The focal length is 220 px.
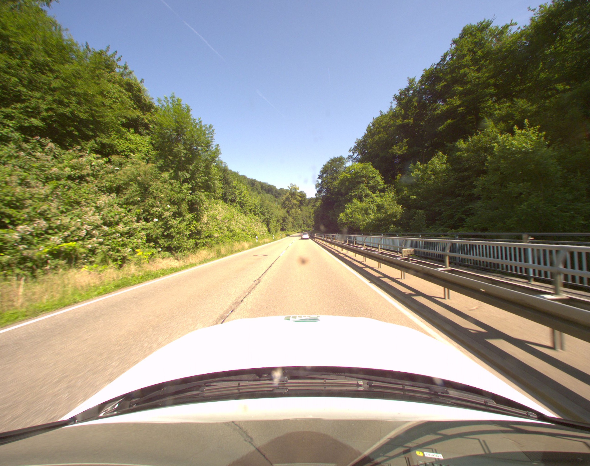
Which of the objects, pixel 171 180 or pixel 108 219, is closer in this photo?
pixel 108 219

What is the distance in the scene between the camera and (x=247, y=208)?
44376 mm

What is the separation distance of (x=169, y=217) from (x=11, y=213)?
5.24 meters

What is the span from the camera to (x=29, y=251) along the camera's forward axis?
226 inches

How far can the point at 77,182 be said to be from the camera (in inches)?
367

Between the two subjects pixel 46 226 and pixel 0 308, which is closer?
pixel 0 308

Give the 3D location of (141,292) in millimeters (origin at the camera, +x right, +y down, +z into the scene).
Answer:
(-4253, 1627, 5950)

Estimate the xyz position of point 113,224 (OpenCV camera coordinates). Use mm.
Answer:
(-7602, -272, 9049)

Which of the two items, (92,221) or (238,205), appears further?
(238,205)

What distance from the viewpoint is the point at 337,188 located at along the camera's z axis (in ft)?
199

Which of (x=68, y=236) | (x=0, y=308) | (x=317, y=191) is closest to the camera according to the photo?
(x=0, y=308)

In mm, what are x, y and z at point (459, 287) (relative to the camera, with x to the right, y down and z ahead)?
(2696, 923, 3711)

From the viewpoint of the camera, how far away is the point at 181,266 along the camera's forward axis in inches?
392

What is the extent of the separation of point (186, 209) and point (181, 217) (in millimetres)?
520

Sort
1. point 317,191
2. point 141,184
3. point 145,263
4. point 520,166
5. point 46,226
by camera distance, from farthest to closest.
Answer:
point 317,191, point 520,166, point 141,184, point 145,263, point 46,226

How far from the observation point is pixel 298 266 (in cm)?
1022

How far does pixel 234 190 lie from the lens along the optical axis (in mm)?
38241

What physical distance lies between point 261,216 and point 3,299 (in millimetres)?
37253

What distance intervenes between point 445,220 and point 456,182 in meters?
4.49

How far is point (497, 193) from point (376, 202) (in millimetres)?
23077

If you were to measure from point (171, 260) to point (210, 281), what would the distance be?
4.00m

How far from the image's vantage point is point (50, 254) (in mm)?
6250

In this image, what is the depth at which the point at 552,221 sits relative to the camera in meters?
11.3
